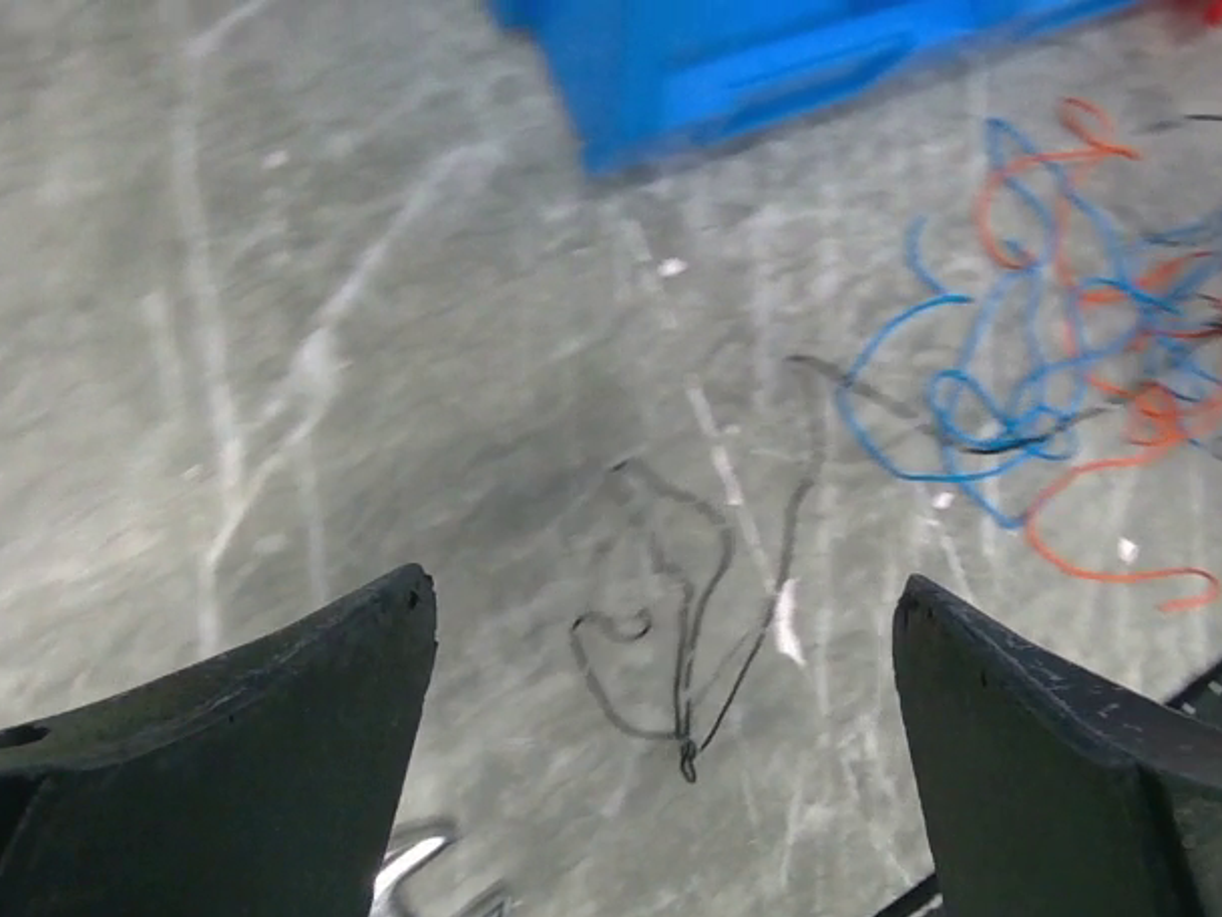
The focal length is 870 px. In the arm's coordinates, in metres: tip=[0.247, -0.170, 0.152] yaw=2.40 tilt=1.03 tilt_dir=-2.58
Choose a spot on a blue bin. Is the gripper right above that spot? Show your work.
Blue bin: at (680, 71)
Spot straight below the gripper: (503, 575)
Offset right in the picture: about 0.034 m
Offset up in the picture: about 0.145 m
Picture right, in the arm's axes = (cos(yaw), sin(yaw)) = (cos(2.40), sin(2.40)) = (-0.737, 0.675)
Picture up, in the arm's axes = (-sin(yaw), cos(yaw)) = (-0.675, -0.737)
Move = offset right * picture right + offset up * picture up = 0.034 * (-0.737, 0.675) + 0.145 * (-0.675, -0.737) = (-0.123, -0.084) m
Goal = tip + move = (0.247, -0.170) + (-0.123, -0.084) = (0.124, -0.254) m
Length of the move = sqrt((-0.123)^2 + (-0.084)^2) = 0.149 m
Lined up (within 0.02 m)? 0.149 >= 0.02, so no
